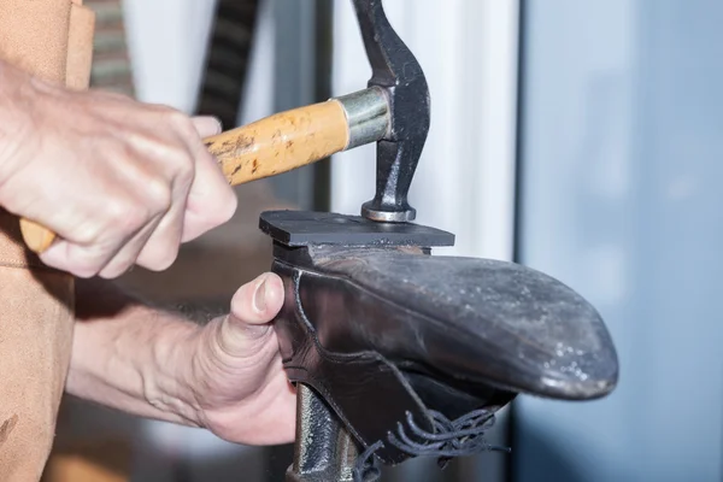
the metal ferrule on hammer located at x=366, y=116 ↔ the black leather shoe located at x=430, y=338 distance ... 24.4 cm
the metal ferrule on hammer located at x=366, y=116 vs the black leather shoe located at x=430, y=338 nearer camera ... The black leather shoe
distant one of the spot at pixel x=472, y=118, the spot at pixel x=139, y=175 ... The spot at pixel x=472, y=118
